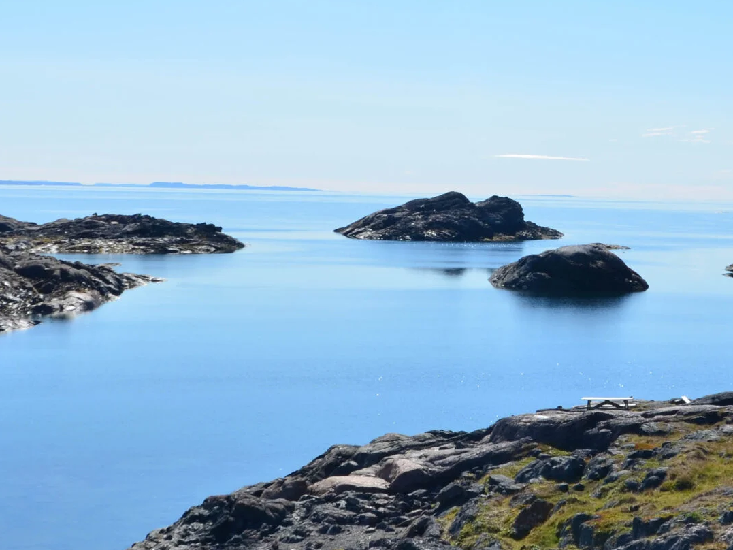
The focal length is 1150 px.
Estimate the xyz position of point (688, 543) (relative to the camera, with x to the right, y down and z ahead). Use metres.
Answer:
(8.74, 7.31, 30.65)

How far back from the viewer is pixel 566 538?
1385 inches

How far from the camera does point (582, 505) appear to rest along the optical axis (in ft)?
123

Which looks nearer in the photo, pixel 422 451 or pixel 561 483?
pixel 561 483

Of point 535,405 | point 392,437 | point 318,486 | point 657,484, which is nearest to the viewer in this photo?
point 657,484

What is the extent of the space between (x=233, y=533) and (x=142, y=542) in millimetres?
2973

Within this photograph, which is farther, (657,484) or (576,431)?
(576,431)

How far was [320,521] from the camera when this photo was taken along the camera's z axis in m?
40.2

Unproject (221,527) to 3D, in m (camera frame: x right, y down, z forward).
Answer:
(-4.79, 8.52, 39.74)

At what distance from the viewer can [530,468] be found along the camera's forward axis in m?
43.0

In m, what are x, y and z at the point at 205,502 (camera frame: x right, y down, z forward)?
(-5.74, 8.21, 42.73)

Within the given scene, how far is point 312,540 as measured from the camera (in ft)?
123

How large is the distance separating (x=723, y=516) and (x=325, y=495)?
16494 mm

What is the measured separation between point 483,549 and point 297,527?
807 centimetres

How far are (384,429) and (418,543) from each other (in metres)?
33.5

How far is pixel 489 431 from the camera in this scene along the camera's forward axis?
170ft

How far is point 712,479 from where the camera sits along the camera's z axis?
35.9 metres

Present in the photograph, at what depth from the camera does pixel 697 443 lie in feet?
133

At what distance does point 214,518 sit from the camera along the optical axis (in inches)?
1609

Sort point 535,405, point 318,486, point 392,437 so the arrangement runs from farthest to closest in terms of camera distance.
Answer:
1. point 535,405
2. point 392,437
3. point 318,486

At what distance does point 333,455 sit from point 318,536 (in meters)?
12.8

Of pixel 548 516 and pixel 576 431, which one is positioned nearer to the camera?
pixel 548 516

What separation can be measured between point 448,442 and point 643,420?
10273mm
